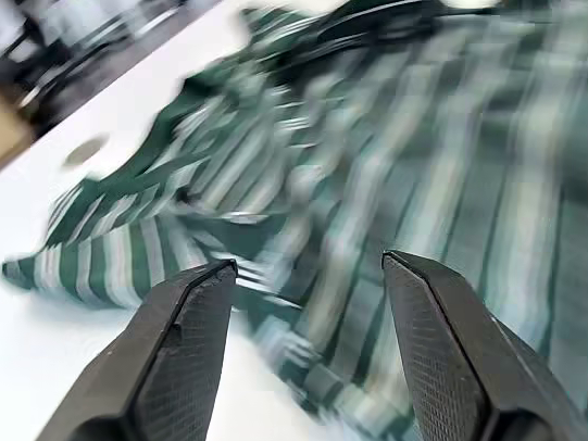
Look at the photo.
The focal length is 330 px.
* **point column 96, row 247 camera distance (centimeters):** 24.2
* **point column 55, row 282 z distance from camera (centimeters):** 23.5
* **farther of point column 192, row 133 and point column 446, row 242:** point column 192, row 133
* **point column 472, row 185 depth (centimeters):** 19.7
